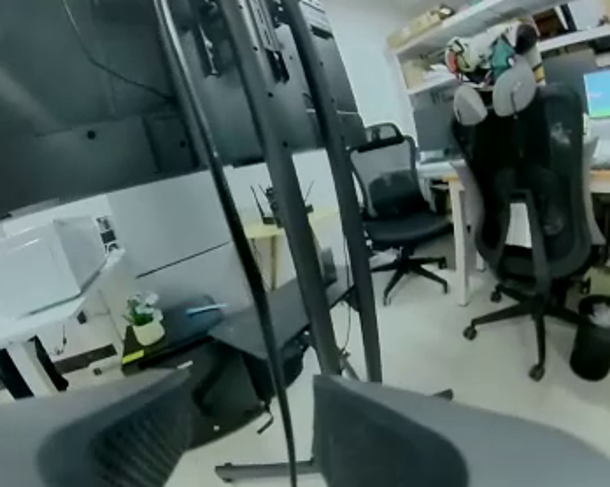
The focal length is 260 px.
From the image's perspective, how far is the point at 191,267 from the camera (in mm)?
1191

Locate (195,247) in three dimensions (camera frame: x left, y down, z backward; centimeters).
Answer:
(52.3, 2.2, -119.3)

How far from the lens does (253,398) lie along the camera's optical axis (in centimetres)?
100.8

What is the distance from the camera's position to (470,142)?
974 mm

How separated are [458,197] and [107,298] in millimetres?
2151

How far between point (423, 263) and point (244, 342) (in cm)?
174.8

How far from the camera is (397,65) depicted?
91.06 inches

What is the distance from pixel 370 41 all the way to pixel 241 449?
324.9 cm

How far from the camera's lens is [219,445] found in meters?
0.89

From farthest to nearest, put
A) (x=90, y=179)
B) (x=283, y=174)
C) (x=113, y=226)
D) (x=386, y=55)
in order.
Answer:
(x=386, y=55) → (x=113, y=226) → (x=283, y=174) → (x=90, y=179)

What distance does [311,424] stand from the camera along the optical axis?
0.96 meters

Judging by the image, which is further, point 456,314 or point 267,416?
point 456,314

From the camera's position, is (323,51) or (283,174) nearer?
(283,174)

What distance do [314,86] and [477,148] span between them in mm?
772

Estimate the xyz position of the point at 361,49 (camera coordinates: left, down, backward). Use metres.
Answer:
(-0.602, -1.812, -2.195)

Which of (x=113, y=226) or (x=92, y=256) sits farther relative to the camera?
(x=113, y=226)

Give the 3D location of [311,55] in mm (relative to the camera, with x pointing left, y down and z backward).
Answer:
(-29, -432, -537)

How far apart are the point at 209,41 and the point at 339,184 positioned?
42.0 cm

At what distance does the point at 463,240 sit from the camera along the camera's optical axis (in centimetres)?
137.6

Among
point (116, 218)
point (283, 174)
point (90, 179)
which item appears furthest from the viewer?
point (116, 218)

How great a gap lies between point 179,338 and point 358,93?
235.6 centimetres

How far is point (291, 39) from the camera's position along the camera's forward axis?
636 millimetres

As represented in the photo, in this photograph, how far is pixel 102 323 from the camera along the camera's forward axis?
143.2 centimetres
